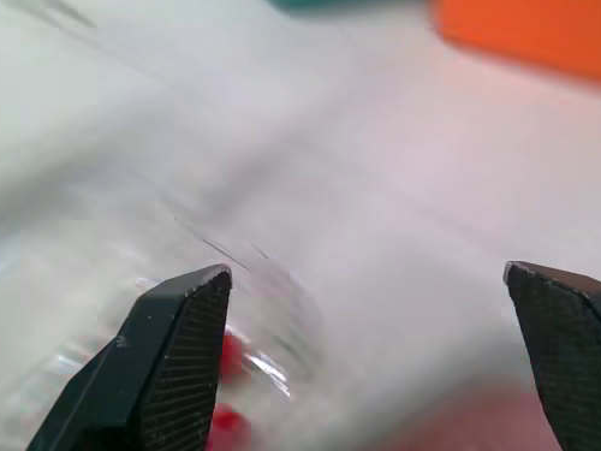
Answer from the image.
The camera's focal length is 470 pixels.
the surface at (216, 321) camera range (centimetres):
9.4
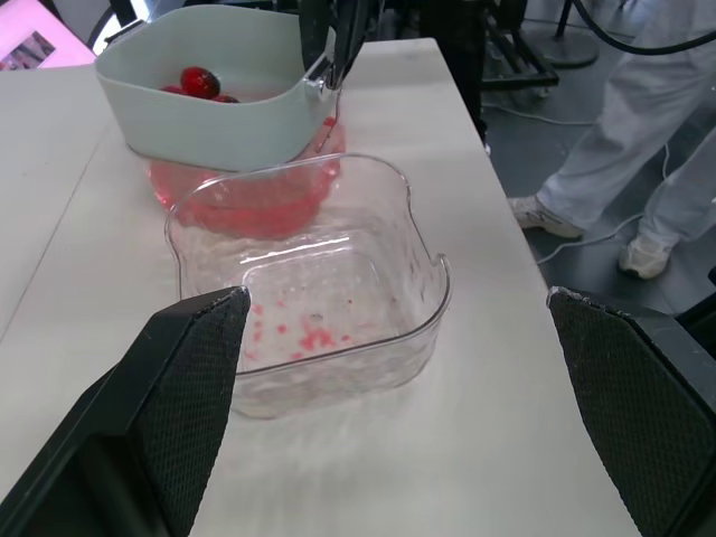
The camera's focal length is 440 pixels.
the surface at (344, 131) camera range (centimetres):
44.6
